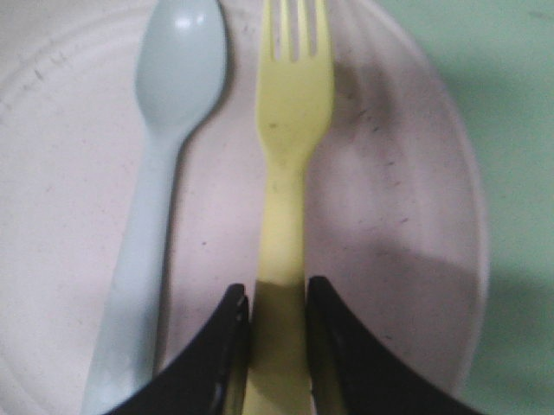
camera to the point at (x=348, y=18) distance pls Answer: That's 144 mm.
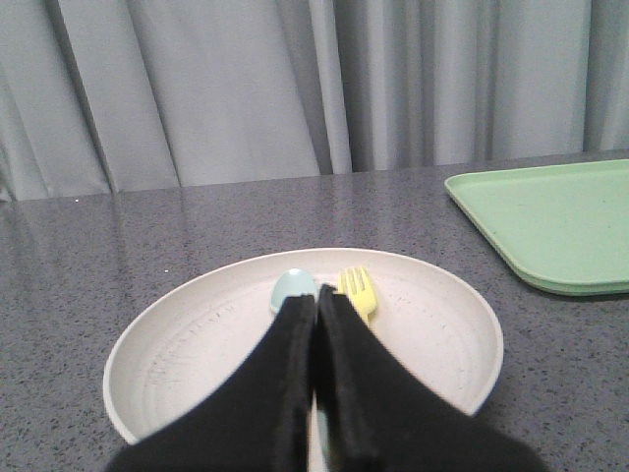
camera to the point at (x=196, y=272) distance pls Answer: That's 399 mm.
